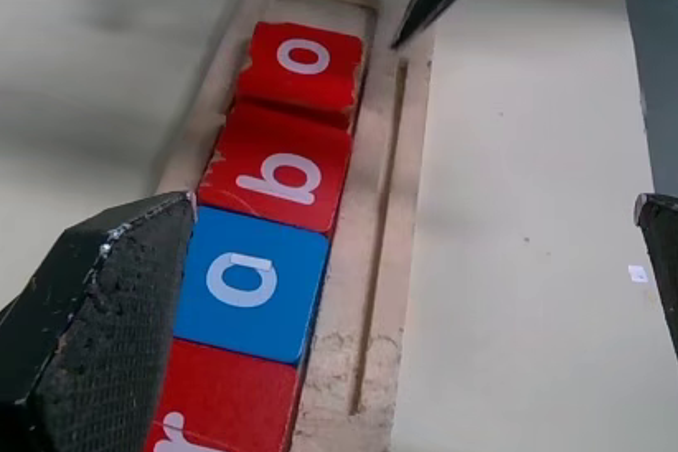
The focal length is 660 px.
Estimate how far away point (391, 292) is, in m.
0.136
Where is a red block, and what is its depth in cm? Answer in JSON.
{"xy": [304, 68], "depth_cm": 16.8}
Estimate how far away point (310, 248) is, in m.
0.134
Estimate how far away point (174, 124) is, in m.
0.171
